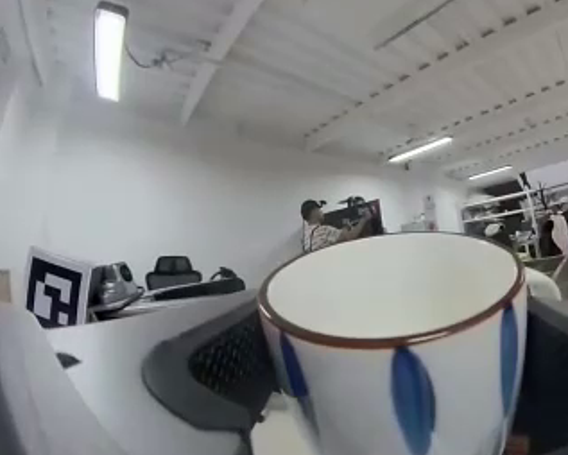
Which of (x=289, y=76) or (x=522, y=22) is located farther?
(x=289, y=76)

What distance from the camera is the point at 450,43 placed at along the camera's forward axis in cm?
177.7

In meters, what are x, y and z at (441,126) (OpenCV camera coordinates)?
(2.544, -1.638, 3.737)

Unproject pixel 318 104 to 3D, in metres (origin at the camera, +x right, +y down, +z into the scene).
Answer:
(0.352, -1.518, 3.206)

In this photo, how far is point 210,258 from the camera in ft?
11.764

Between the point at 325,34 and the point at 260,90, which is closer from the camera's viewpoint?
the point at 325,34

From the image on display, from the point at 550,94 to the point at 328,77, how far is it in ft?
10.591

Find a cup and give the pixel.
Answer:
(395,310)

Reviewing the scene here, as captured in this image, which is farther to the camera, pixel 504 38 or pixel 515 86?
pixel 515 86

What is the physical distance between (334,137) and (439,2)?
260.4 centimetres

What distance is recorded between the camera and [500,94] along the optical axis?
98.40 inches

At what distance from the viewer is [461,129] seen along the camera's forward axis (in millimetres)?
3570

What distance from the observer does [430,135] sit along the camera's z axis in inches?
155.45

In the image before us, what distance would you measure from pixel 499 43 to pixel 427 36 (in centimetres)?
70.1

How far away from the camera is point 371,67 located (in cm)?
232.3

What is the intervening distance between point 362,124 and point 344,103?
2.202 feet

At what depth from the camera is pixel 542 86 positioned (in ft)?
6.999

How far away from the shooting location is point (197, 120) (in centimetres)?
360.1
